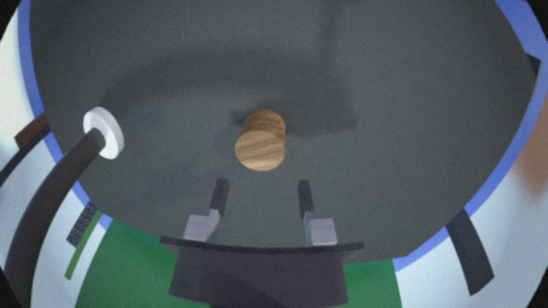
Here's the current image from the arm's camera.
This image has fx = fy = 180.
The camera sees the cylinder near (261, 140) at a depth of 15.9 cm.
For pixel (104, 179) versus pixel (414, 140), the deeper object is pixel (104, 179).
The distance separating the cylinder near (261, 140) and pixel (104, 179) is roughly 41.3 cm.
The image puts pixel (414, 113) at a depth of 17.3 cm.
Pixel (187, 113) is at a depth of 19.4 cm.
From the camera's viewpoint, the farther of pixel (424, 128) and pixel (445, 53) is pixel (424, 128).
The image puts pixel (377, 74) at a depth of 15.4 cm.
